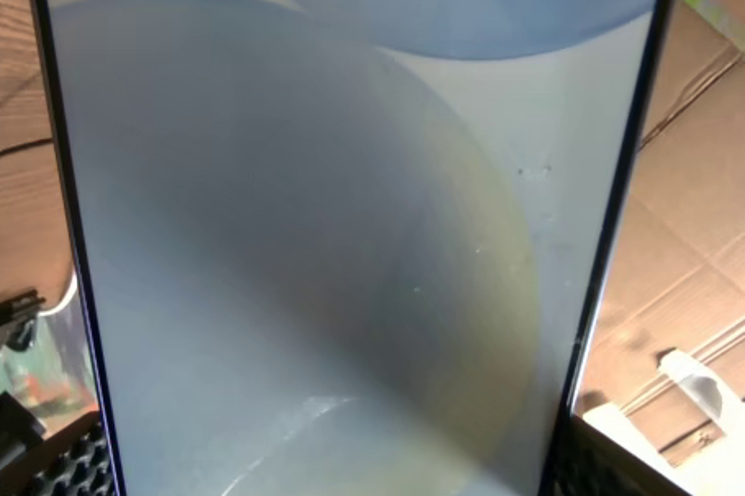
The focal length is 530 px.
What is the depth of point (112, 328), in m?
0.077
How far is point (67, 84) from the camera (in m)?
0.065
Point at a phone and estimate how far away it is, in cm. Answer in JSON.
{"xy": [346, 123], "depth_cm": 6.7}
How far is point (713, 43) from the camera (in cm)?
69.7
